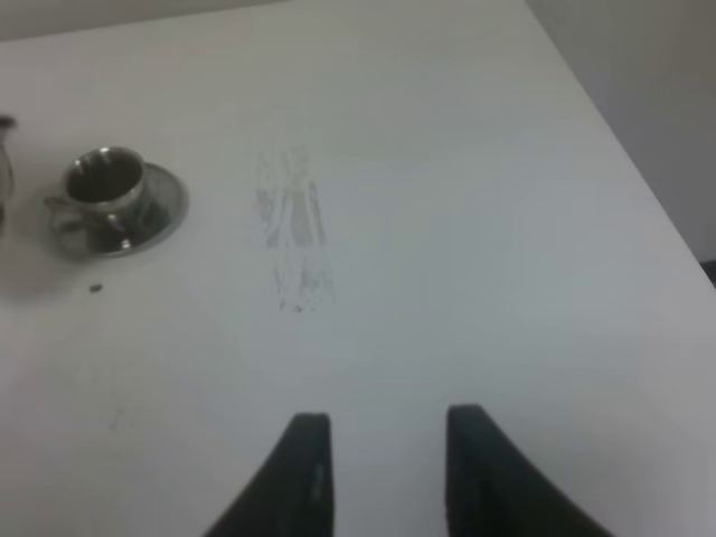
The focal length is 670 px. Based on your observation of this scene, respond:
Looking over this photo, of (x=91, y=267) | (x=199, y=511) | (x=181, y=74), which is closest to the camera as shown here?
(x=199, y=511)

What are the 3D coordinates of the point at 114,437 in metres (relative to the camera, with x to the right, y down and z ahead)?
(-0.134, 0.092, 0.378)

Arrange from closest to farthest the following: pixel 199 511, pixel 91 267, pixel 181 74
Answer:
pixel 199 511
pixel 91 267
pixel 181 74

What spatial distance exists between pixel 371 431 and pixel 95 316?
0.194m

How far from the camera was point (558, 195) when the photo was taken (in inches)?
19.34

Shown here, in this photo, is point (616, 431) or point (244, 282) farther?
point (244, 282)

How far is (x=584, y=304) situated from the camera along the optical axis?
0.427 meters

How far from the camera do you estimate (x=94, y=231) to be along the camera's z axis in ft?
1.523

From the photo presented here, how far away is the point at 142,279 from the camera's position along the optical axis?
452 mm

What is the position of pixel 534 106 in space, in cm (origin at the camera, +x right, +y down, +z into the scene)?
(14.6, -13.7, 55.7)

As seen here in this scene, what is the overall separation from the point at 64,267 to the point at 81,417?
12.1 cm

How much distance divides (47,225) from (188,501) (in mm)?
245

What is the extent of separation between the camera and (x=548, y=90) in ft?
1.871

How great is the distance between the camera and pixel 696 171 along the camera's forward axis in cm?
89.1

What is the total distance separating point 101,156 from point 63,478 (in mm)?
222

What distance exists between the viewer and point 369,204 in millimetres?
491

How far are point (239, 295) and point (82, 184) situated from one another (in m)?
0.139

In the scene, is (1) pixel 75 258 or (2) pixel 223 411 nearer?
(2) pixel 223 411

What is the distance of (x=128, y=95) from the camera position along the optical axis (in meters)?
0.586

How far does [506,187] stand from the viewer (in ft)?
1.635

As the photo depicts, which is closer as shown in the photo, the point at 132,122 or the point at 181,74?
the point at 132,122

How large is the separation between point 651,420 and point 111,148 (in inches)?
15.24

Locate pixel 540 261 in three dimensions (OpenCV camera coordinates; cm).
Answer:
(12.3, -0.8, 45.1)
